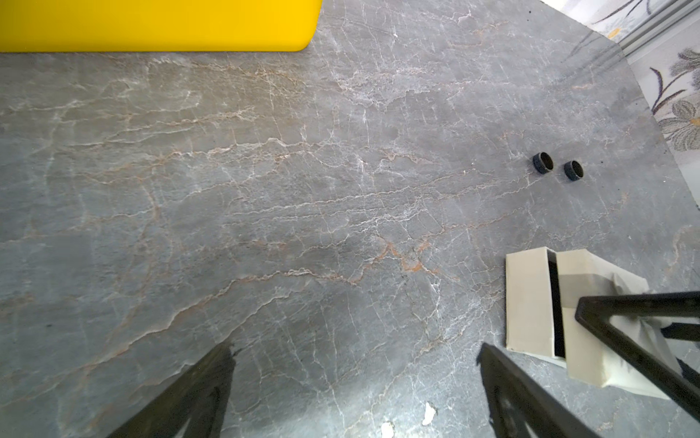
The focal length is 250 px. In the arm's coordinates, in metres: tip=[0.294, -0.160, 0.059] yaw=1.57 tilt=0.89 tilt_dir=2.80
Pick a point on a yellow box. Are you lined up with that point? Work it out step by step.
Yellow box: at (100, 29)
Where the gripper would land if lowered straight down: (321, 341)
Error right in the picture ≈ -0.128 m
Error up in the picture ≈ 0.142 m
Picture right, in the arm's axes = (cos(yaw), sin(yaw)) = (cos(1.57), sin(1.57)) = (0.001, 1.000)
Picture up, in the arm's axes = (-sin(yaw), cos(yaw)) = (-1.000, 0.001)
Move = error right × picture right + error up × picture up = -0.128 × (0.001, 1.000) + 0.142 × (-1.000, 0.001) = (-0.142, -0.128) m
Goal = tip + move = (0.294, -0.160) + (-0.142, -0.128) = (0.152, -0.288) m
Distance to move = √((-0.142)² + (-0.128)²) = 0.191 m
Lined up (within 0.02 m)? 0.191 ≥ 0.02, so no
